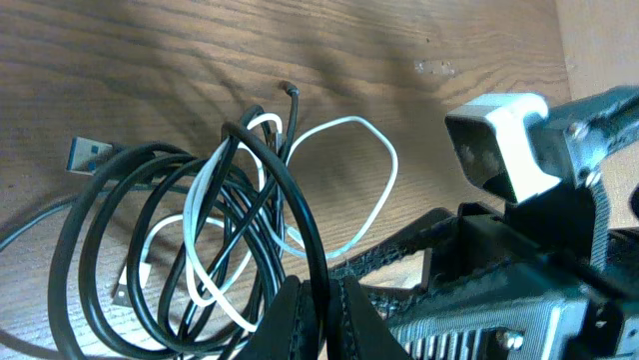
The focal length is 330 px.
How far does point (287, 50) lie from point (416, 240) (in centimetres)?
19.3

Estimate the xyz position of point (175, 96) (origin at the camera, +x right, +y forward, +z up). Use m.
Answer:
(-0.099, 0.216, 0.056)

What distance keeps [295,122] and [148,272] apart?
149 millimetres

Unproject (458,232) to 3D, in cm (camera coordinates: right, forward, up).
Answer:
(7.3, 17.2, -2.8)

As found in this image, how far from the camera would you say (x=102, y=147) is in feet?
0.617

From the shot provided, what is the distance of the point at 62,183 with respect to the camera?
176 mm

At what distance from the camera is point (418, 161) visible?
36.7 cm

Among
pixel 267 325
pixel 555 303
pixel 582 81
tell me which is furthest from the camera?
pixel 582 81

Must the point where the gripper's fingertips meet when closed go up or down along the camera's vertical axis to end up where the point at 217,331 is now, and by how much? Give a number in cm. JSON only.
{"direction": "down", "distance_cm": 6.8}

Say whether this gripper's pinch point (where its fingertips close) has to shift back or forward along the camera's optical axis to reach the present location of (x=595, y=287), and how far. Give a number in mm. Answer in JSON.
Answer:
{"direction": "forward", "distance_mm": 19}

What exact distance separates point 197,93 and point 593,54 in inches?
31.84

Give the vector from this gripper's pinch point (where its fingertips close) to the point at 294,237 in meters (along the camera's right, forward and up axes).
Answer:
(-0.021, 0.161, -0.011)

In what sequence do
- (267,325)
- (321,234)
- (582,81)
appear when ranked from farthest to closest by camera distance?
(582,81) > (321,234) > (267,325)

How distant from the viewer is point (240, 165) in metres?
0.239

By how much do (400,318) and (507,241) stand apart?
0.218 feet

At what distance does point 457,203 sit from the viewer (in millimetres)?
406

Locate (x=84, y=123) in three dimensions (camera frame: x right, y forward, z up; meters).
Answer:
(-0.137, 0.185, 0.033)

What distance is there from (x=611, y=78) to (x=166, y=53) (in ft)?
2.712

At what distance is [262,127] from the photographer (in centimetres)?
24.6

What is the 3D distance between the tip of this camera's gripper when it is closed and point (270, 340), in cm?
3.9

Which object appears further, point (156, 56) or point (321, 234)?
point (321, 234)

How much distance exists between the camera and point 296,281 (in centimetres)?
8.4

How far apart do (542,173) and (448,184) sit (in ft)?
0.935

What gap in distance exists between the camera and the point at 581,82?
0.687 metres

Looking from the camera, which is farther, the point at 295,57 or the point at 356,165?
the point at 356,165

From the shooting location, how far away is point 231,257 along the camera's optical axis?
228mm

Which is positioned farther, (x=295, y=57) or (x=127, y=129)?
(x=295, y=57)
